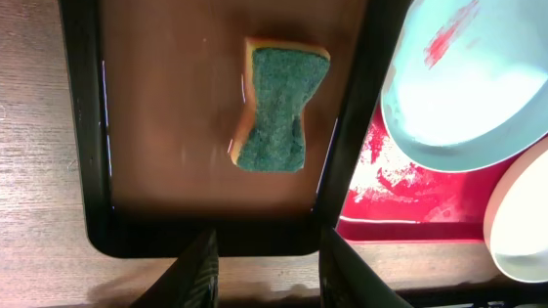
gripper approach distance the sponge near (280, 104): 13 cm
